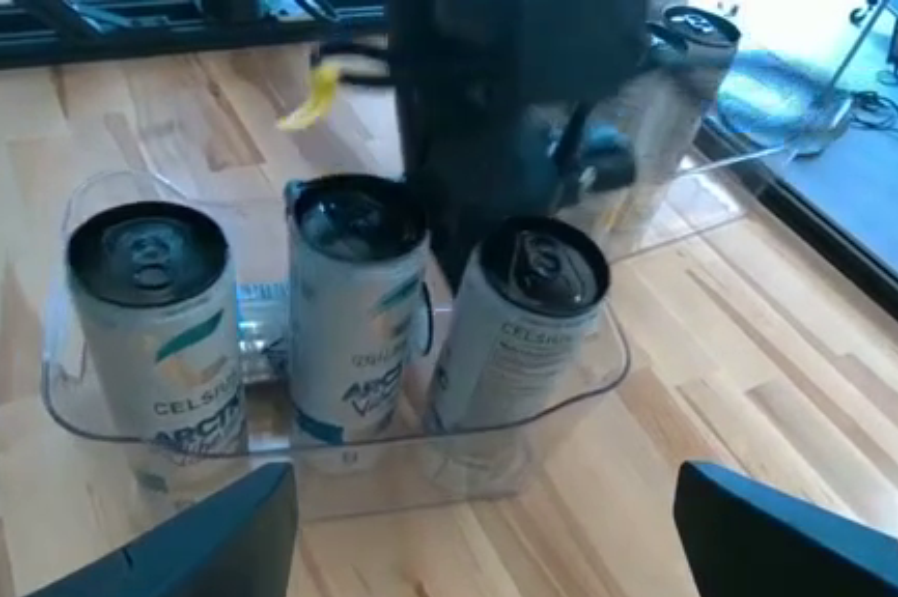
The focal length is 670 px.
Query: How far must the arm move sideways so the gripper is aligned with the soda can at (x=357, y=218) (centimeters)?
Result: 4.0cm to the left, more or less.
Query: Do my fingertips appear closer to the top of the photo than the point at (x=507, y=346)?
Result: No.
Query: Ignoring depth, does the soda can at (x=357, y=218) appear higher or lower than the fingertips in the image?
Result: In the image, the soda can at (x=357, y=218) appears higher than the fingertips.
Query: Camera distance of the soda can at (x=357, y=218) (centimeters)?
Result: Close to 26.2cm.
